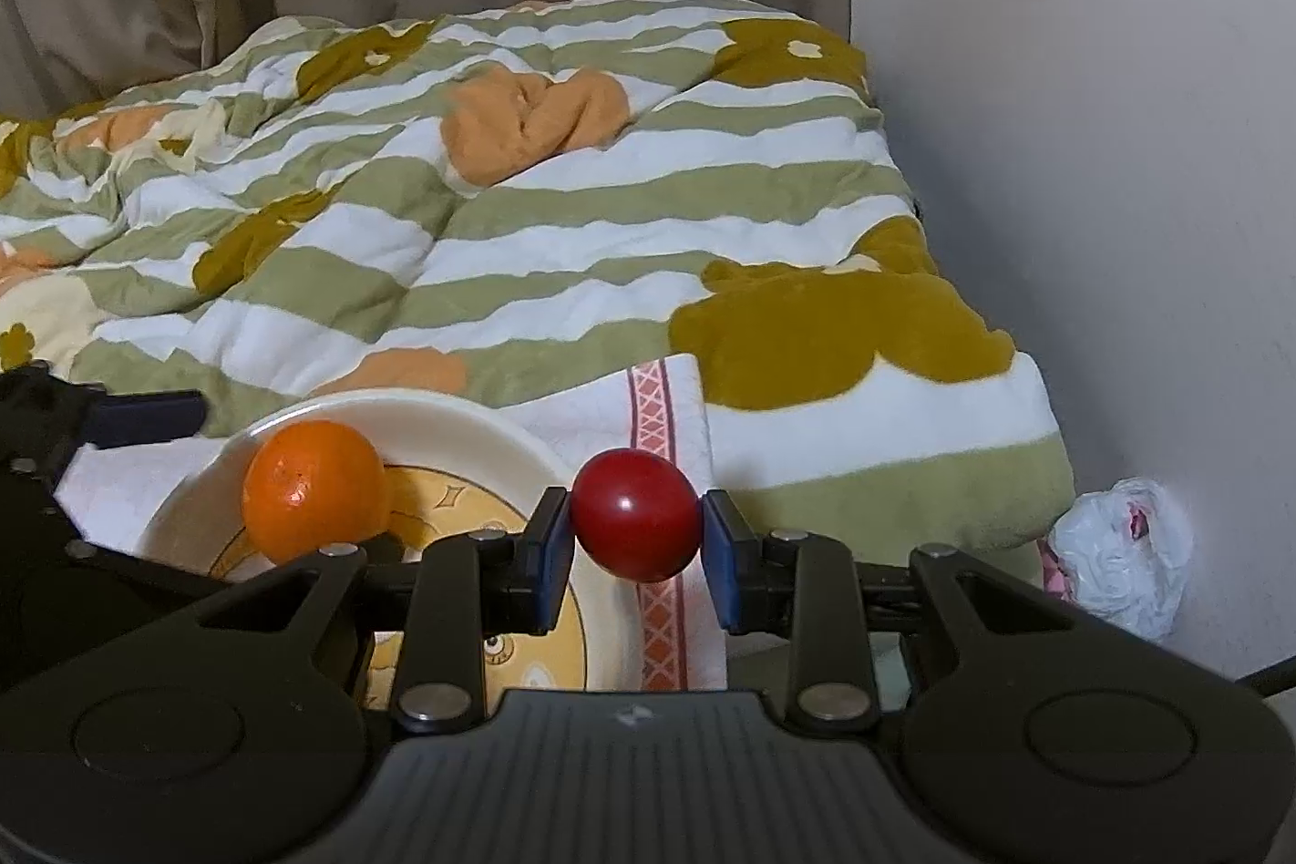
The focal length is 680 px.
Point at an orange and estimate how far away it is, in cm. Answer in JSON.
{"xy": [315, 492], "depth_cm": 20.8}
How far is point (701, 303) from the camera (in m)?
0.478
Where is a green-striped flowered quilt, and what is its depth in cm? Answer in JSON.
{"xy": [487, 185], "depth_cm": 71.1}
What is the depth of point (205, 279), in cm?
62.8
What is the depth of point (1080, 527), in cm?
48.1
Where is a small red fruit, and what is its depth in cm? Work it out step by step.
Pixel: (637, 527)
Endpoints: (635, 449), (635, 581)
Span in pixels = 581 − 449 = 132 px
Actual span ≈ 2.6 cm
Depth = focal length × actual span / span in pixels = 680 × 2.6 / 132 = 13.4 cm
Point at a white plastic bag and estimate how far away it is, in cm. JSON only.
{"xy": [1120, 554], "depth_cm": 44.7}
